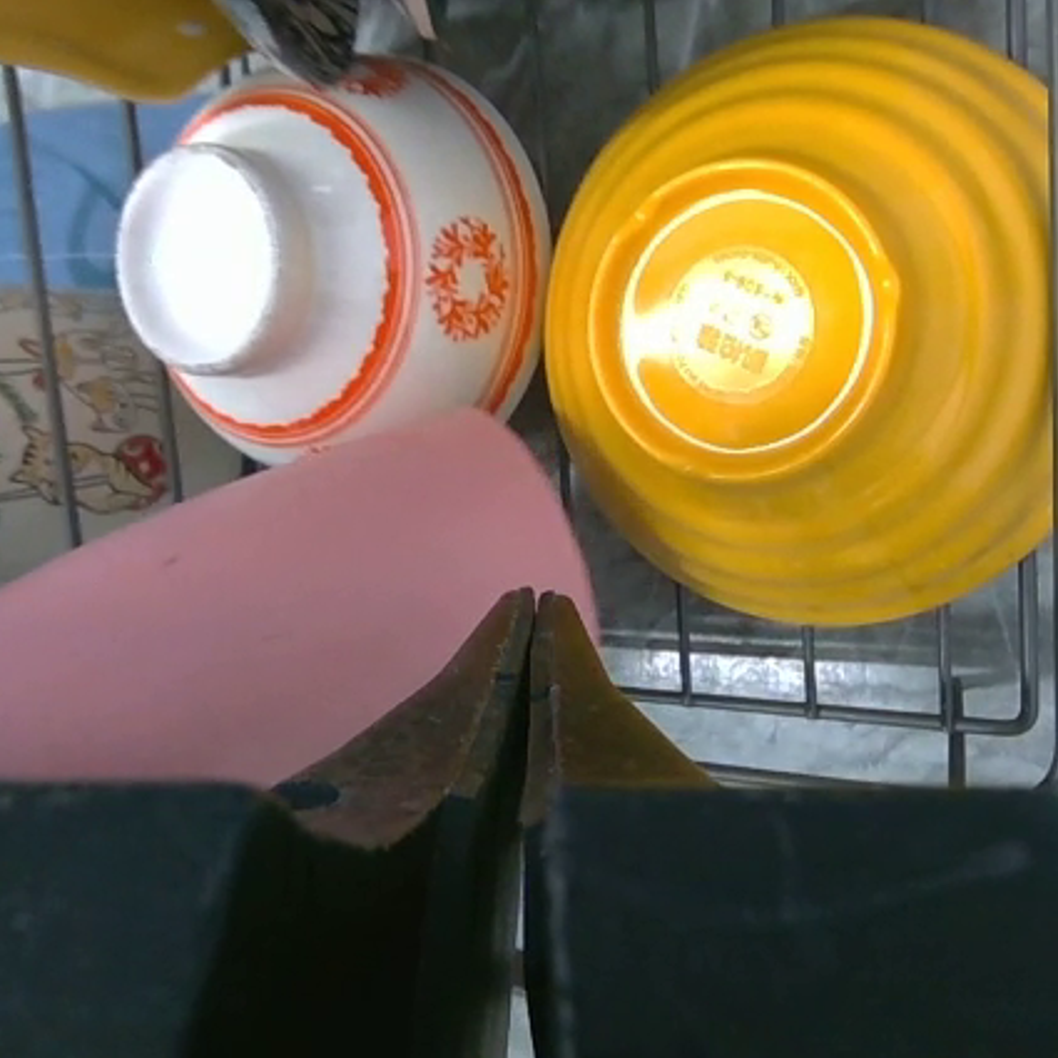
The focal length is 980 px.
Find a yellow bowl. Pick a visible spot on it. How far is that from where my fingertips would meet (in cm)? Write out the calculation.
Where the fingertips would meet: pixel (534, 619), depth ≈ 14.9 cm
Yellow bowl: pixel (802, 314), depth ≈ 16.5 cm
Forward = object depth − fingertip depth = 16.5 − 14.9 = 1.6 cm
Right of the fingertips ≈ 4.5 cm
Down from the fingertips ≈ -4.9 cm
Distance = √(forward² + right² + down²) = √(1.6² + 4.5² + (-4.9)²) = 6.8 cm
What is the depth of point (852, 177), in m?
0.164
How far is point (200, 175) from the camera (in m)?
0.206
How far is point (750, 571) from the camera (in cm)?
19.3
